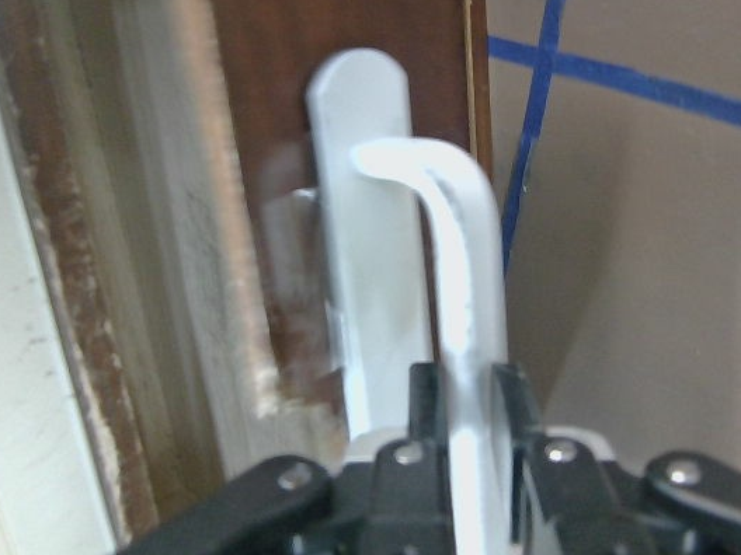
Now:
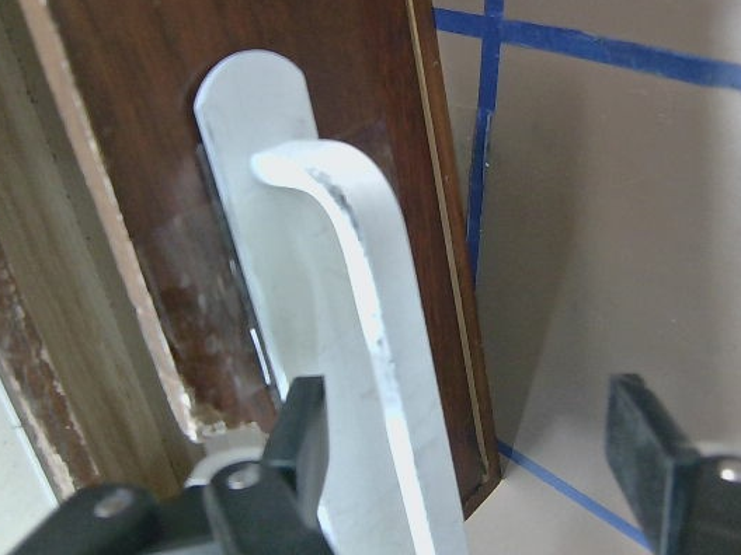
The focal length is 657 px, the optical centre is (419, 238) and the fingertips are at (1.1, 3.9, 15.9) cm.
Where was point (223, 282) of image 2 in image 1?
[317, 264]
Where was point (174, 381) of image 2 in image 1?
[263, 354]
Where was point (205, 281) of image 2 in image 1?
[301, 260]
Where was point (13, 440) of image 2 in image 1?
[64, 409]
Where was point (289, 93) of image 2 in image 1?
[393, 91]
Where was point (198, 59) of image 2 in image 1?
[317, 51]
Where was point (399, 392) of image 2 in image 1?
[477, 383]
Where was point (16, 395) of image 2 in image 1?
[76, 364]
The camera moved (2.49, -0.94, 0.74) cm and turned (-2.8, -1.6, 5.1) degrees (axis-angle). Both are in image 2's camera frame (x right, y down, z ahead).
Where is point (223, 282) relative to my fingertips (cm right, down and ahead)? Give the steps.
Same point in image 1: (317, 264)
Lens distortion: small
Without the rotation = (317, 264) rotated by (2.8, 1.6, -5.1) degrees = (337, 240)
Shift in x = 337 - 223 = 114 px
Pixels from centre = 337 - 419 = -82 px
Depth = (focal length * move right - pixels from centre * move ahead) / shift = (657 * 2.49 - (-82) * 0.74) / 114 = (1635.93 - (-60.68)) / 114 = 1696.61 / 114 = 14.9 cm
Right of the camera = (x - centre x) * depth / focal length = (223 - 419) * 14.9 / 657 = -4.4 cm
Down from the camera = (y - centre y) * depth / focal length = (282 - 238) * 14.9 / 657 = 1.0 cm
Offset = (right, down, depth) - fingertips = (-4.4, 1.0, 14.9) - (1.1, 3.9, 15.9) = (-5.5, -2.9, -1.0) cm
Between the fingers? no
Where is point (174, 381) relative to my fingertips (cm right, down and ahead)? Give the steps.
Same point in image 1: (263, 354)
Lens distortion: small
Without the rotation = (263, 354) rotated by (2.8, 1.6, -5.1) degrees = (293, 333)
Shift in x = 293 - 174 = 119 px
Pixels from centre = 293 - 419 = -126 px
Depth = (focal length * move right - pixels from centre * move ahead) / shift = (657 * 2.49 - (-126) * 0.74) / 119 = (1635.93 - (-93.24)) / 119 = 1729.17 / 119 = 14.5 cm
Right of the camera = (x - centre x) * depth / focal length = (174 - 419) * 14.5 / 657 = -5.4 cm
Down from the camera = (y - centre y) * depth / focal length = (381 - 238) * 14.5 / 657 = 3.2 cm
Offset = (right, down, depth) - fingertips = (-5.4, 3.2, 14.5) - (1.1, 3.9, 15.9) = (-6.5, -0.7, -1.4) cm
Between the fingers? no
